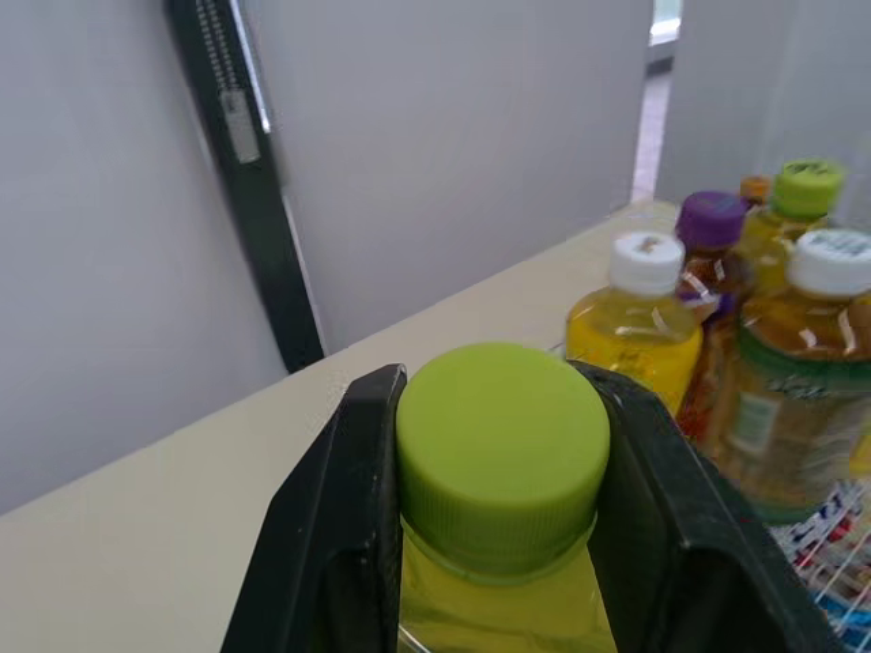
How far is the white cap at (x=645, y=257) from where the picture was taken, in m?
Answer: roughly 0.231 meters
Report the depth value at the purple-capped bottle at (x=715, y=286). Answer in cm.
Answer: roughly 27.2 centimeters
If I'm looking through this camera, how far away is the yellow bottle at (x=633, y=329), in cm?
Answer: roughly 24.4 centimeters
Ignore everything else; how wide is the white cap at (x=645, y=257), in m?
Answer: roughly 0.030 meters
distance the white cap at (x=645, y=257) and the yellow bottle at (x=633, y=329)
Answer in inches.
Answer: roughly 1.3 inches
